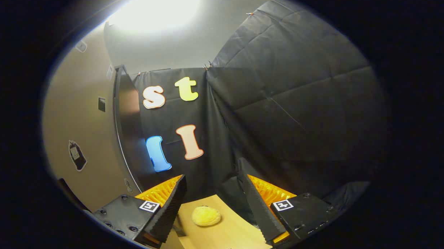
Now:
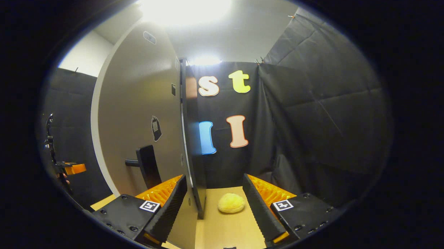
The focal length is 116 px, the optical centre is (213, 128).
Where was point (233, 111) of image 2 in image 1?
[182, 121]
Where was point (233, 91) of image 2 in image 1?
[180, 100]
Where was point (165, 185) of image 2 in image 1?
on the gripper
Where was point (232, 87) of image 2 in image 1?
[179, 96]
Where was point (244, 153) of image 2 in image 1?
[202, 163]
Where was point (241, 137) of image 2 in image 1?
[195, 147]
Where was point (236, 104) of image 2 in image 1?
[184, 113]
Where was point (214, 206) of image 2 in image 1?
[190, 222]
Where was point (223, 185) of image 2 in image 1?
[191, 199]
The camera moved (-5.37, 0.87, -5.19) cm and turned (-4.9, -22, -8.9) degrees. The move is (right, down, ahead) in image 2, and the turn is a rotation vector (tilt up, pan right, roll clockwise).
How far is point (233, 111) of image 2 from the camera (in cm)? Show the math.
In image 1: (182, 121)
Lens distortion: small
With the camera's turn undone = (182, 121) rotated by (4.9, 22, 8.9) degrees = (229, 110)
Parallax in x = 229 - 233 = -4 px, too small to triangulate
Estimated depth ~ 100.0 cm
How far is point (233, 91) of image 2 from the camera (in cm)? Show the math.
In image 1: (180, 100)
Lens distortion: too large to triangulate
Estimated depth ~ 101.4 cm
